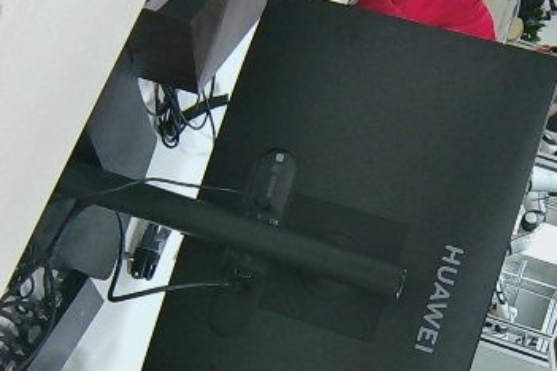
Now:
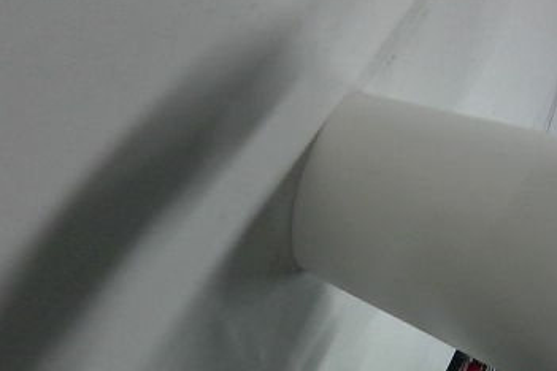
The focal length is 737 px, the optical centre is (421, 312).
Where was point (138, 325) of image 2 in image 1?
out of view
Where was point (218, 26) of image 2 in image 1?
out of view
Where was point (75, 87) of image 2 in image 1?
out of view
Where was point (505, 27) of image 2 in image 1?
out of view
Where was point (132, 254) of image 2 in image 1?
out of view
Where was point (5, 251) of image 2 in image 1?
out of view
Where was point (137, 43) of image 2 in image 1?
out of view
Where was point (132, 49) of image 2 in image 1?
out of view
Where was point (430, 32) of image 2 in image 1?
out of view
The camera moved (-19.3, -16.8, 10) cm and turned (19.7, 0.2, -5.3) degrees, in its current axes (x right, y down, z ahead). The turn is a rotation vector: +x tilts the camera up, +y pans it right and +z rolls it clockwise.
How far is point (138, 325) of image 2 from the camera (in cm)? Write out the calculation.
In image 1: out of view, so can't triangulate
Estimated depth: about 13.9 cm
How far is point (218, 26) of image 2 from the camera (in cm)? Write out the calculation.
In image 1: out of view, so can't triangulate
Estimated depth: about 12.7 cm
